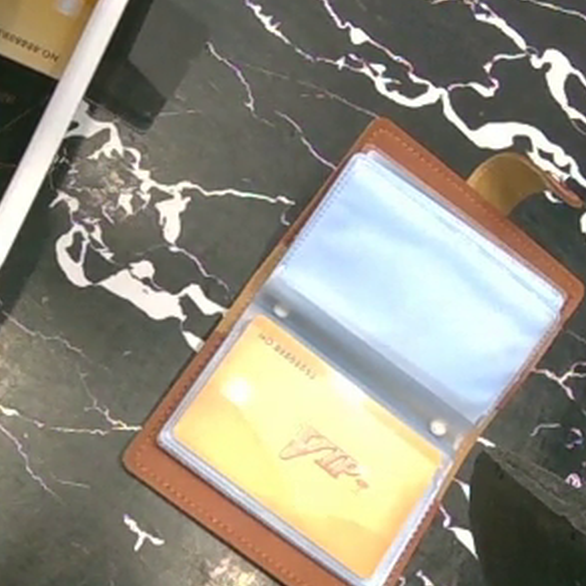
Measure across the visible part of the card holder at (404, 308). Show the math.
Real span ≈ 15.5 cm
Edges: (239, 549), (492, 204)
Span in the image = √((492 − 239)² + (549 − 204)²) = 428 px
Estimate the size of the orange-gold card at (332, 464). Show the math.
Real span ≈ 8.8 cm
Edges: (211, 372), (409, 523)
Span in the image = √((409 − 211)² + (523 − 372)²) = 249 px
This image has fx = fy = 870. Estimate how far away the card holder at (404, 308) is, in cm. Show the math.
Distance from the camera = focal length × real span / span in the image = 870 × 15.5 / 428 = 31.5 cm
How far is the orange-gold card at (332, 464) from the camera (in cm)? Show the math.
Distance from the camera = focal length × real span / span in the image = 870 × 8.8 / 249 = 30.7 cm
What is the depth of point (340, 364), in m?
0.310
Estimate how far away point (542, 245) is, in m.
0.355
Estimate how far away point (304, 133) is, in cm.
33.8
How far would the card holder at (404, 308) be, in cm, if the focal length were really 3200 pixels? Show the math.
Distance from the camera = focal length × real span / span in the image = 3200 × 15.5 / 428 = 115.9 cm
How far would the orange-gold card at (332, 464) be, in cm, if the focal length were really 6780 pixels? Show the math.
Distance from the camera = focal length × real span / span in the image = 6780 × 8.8 / 249 = 239.6 cm
